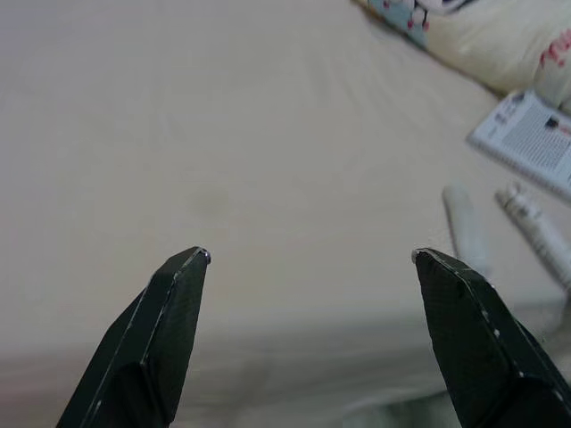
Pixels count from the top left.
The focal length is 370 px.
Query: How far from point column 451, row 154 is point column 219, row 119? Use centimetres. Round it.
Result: 28 centimetres
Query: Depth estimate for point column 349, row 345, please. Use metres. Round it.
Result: 0.32 metres
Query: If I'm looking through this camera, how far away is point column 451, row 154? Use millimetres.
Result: 440 millimetres
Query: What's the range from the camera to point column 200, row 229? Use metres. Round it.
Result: 0.32 metres
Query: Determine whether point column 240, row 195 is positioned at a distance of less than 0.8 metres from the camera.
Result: yes
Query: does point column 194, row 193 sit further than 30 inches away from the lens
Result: no
